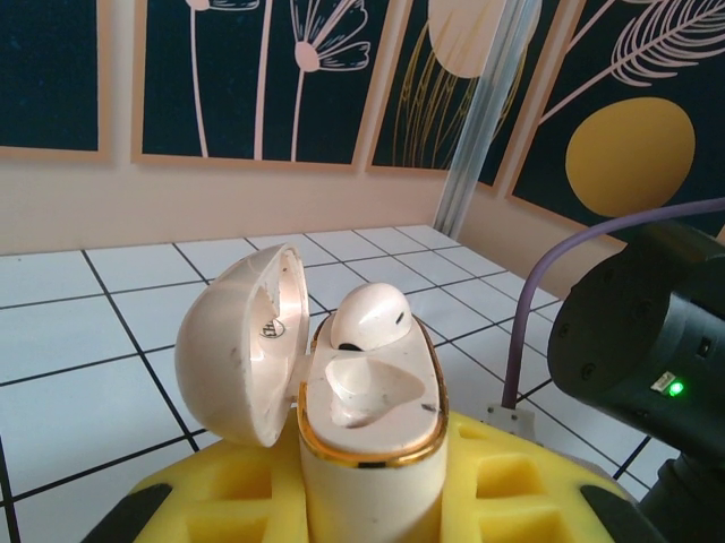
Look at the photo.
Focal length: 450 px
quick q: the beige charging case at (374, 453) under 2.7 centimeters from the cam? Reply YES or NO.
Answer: NO
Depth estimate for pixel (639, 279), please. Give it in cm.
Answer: 15
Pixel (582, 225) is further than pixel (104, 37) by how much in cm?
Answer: 31
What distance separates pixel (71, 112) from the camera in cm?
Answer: 43
